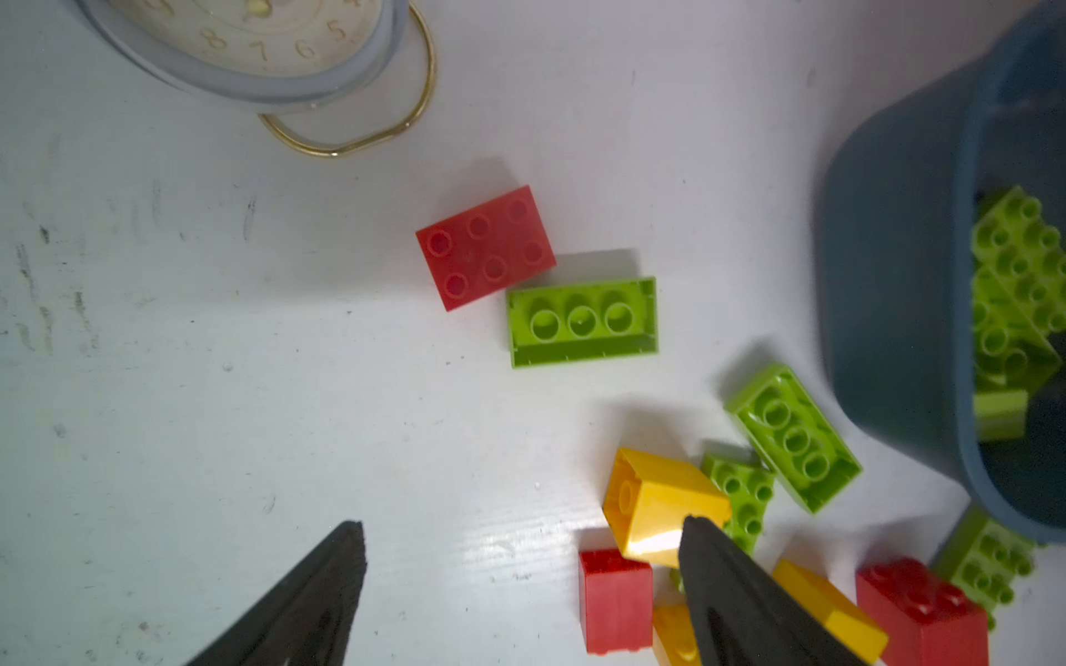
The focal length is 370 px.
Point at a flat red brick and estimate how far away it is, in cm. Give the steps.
Pixel: (486, 248)
Opposite edges: (430, 271), (543, 226)
Size in the image = √((543 − 430)² + (271 − 226)²) = 122 px
True size ≈ 4.7 cm
Distance from the camera = focal length × true size ÷ size in the image = 370 × 4.7 ÷ 122 = 14.3 cm
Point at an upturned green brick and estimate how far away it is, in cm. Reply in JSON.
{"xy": [582, 322], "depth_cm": 16.2}
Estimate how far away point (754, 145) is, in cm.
16.8
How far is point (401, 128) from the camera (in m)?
0.16
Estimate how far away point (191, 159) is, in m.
0.15
